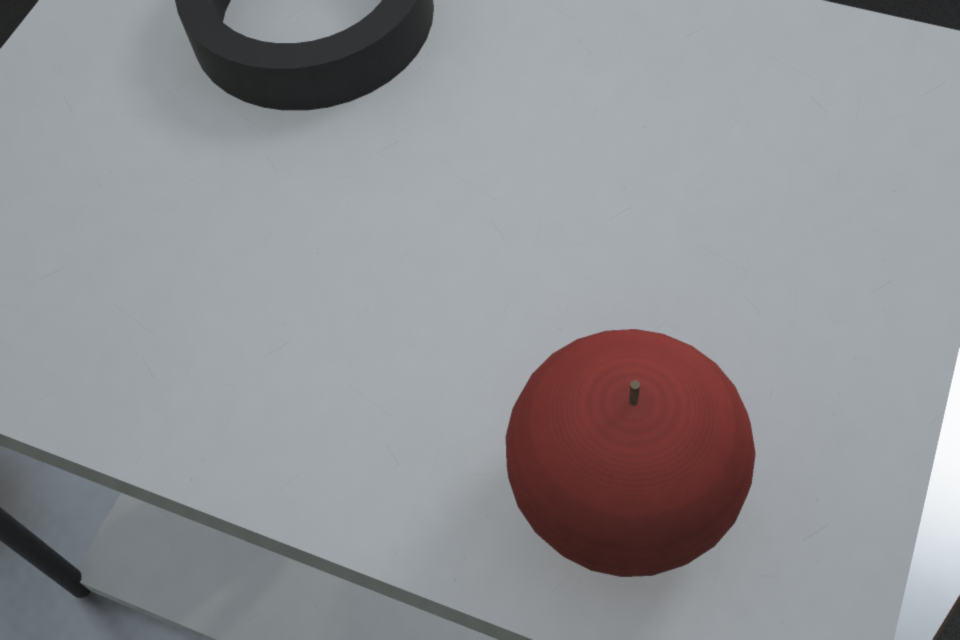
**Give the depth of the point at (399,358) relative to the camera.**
38.4 cm from the camera.

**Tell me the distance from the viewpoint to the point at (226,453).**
Looks like 37.1 cm.

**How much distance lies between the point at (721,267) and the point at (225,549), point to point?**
I get 38.1 cm.

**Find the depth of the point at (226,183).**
Approximately 42.7 cm.

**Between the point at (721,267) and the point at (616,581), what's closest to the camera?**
The point at (616,581) sits closer.

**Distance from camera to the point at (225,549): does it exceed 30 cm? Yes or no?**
yes

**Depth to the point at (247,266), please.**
Looks like 40.8 cm.

